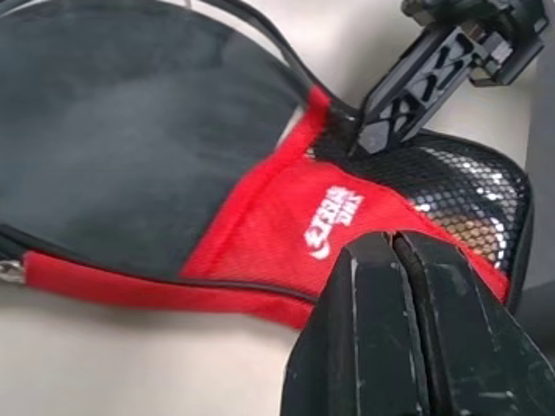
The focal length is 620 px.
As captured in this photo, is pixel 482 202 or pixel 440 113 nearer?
pixel 482 202

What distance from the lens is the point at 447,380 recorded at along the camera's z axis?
2.37 inches

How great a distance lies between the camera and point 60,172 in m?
0.256

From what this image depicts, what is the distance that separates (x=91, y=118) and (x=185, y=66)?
0.051m

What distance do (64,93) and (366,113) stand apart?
13.0cm

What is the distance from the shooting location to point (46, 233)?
237 millimetres

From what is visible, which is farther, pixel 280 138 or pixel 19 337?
pixel 280 138

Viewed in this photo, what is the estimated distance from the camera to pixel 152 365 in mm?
227

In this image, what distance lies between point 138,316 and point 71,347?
25mm

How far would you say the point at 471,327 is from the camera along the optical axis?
0.067m

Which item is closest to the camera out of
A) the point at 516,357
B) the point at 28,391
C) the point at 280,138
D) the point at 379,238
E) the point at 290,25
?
the point at 516,357

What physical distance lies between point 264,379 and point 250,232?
0.179ft

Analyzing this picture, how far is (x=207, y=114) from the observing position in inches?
11.13

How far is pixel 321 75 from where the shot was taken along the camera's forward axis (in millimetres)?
329

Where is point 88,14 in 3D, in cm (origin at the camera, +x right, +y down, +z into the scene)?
(-8.9, -9.3, 30.5)

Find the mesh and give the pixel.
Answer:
(465, 232)

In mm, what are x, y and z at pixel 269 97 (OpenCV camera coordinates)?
(-3, -52, 293)

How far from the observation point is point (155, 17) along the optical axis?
312 millimetres
